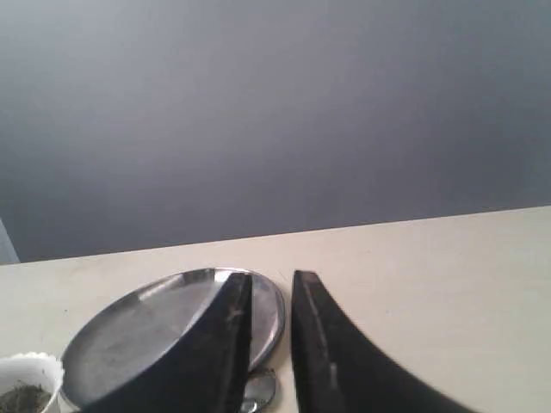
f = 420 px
(1) What distance is the point at (131,112) from the camera at?
Solution: about 0.962 m
(2) Is the point at (36,252) further back in the scene than the plate @ (130,340)? Write 1 for yes and 0 for no.
Solution: 1
(3) What distance is the point at (210,356) from the camera at?
Solution: about 0.074 m
(4) Tell me how far into the scene the point at (325,179) sits, measured from the camera.
Solution: about 0.967 m
(5) How far does the point at (108,220) lie from the point of view of this shot?
Solution: about 1.081 m
